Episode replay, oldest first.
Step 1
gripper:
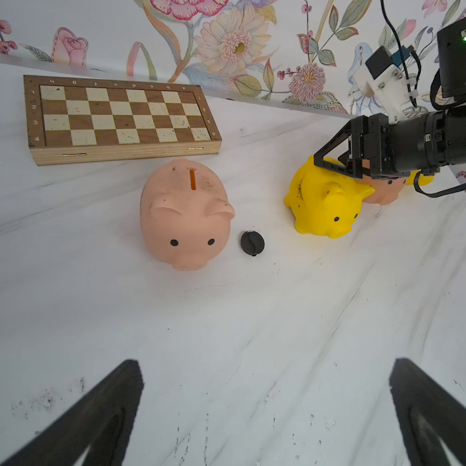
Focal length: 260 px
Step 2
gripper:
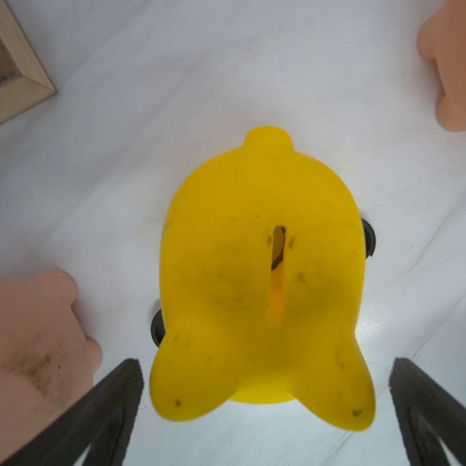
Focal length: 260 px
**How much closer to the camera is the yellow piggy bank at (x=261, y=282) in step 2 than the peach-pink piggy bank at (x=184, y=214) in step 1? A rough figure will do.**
16cm

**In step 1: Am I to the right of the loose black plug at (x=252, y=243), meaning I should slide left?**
yes

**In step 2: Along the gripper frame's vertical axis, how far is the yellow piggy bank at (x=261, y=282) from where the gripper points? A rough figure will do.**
up 3cm

